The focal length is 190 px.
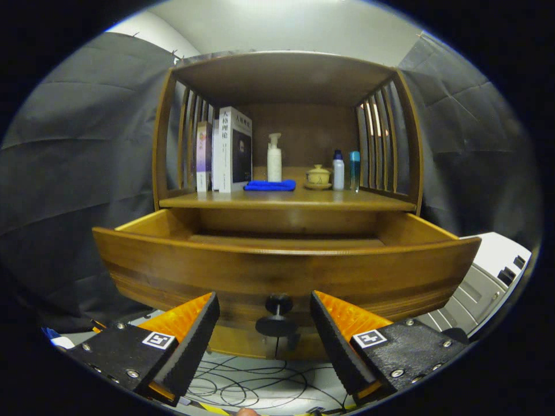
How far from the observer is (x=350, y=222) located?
486mm

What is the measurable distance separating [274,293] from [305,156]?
0.577 meters

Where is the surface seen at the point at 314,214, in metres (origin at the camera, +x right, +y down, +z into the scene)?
(0.098, 0.018, 0.490)

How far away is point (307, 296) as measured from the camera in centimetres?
17.1

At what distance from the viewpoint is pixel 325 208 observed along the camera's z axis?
1.058 feet

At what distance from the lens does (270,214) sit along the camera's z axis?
49.8 centimetres

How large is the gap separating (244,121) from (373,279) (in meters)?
0.558

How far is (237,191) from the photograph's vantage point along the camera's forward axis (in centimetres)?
49.2

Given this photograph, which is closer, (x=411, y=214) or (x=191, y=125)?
(x=411, y=214)

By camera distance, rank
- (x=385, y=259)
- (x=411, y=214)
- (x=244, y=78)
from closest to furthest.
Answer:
(x=385, y=259)
(x=411, y=214)
(x=244, y=78)

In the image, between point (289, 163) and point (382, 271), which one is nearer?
point (382, 271)

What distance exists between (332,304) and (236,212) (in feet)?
1.371

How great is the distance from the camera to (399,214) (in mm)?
346

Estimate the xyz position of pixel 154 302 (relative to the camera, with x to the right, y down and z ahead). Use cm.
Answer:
(-18.1, 16.0, 20.2)

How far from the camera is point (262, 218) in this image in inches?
19.73

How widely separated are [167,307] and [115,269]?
108 mm

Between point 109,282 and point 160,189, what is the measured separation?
34.21 inches

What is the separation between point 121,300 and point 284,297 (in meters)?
1.115

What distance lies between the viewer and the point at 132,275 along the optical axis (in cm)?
19.1

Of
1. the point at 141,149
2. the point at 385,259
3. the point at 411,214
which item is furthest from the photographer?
the point at 141,149

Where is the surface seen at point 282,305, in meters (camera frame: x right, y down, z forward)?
(0.007, 0.113, 0.169)

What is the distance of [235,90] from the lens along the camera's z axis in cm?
46.5

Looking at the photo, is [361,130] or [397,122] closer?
[361,130]
